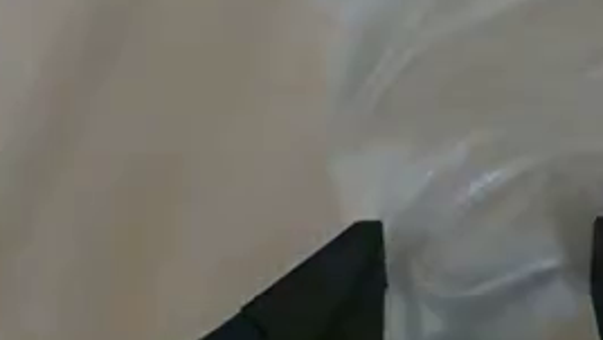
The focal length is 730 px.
lens-to-bag located at (x=466, y=293) distance (inches)	5
distance from camera to pixel (x=138, y=284) (inches)	5
straight-line distance pixel (x=365, y=37) to the bag located at (x=466, y=293) (inches)	2
